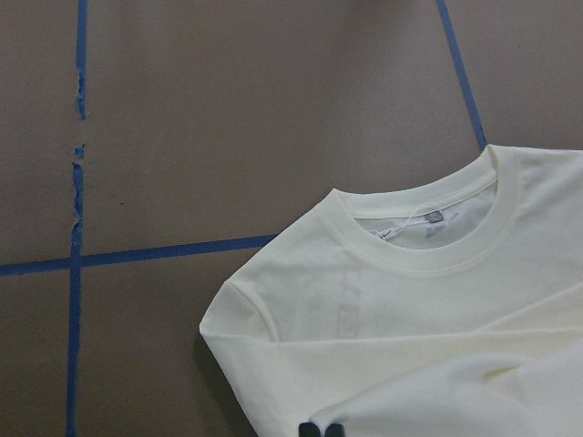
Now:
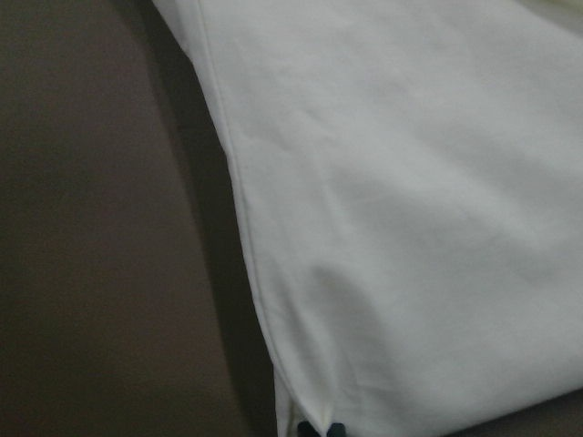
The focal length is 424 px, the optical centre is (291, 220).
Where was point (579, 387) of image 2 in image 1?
out of view
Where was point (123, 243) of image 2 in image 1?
out of view
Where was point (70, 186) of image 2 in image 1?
out of view
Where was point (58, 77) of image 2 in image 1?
[173, 412]
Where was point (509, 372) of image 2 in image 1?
out of view
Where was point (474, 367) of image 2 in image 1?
out of view
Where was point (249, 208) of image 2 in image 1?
out of view
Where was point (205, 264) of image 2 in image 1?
out of view
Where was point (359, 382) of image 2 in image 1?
out of view
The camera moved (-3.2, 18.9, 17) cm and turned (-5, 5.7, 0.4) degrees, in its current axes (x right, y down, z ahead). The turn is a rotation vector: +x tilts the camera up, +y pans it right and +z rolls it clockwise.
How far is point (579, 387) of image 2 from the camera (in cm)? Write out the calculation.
Same point in image 1: out of view, so can't triangulate
Estimated depth ≈ 17.6 cm
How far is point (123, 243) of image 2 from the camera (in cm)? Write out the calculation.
Same point in image 1: out of view, so can't triangulate
Estimated depth ≈ 16.9 cm
